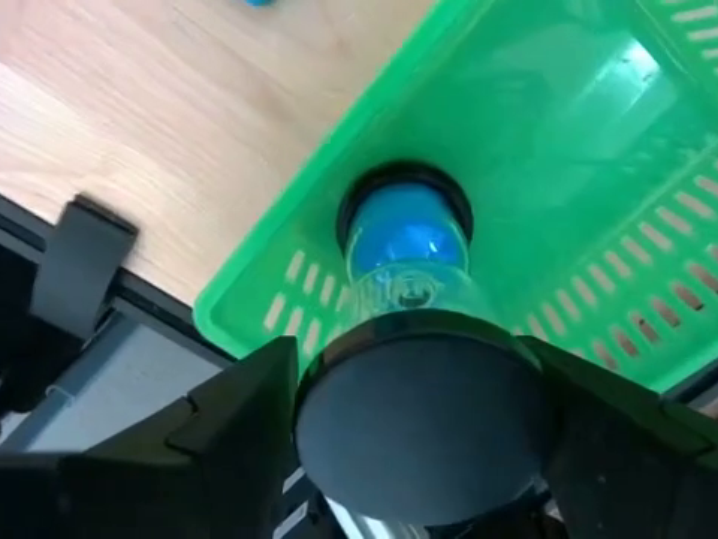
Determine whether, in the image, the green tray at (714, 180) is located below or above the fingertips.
Above
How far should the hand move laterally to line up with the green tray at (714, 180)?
Right: 10.6 centimetres
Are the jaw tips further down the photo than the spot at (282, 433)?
Nope
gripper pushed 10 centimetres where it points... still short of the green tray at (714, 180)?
Nope
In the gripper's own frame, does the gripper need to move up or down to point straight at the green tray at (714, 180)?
Up
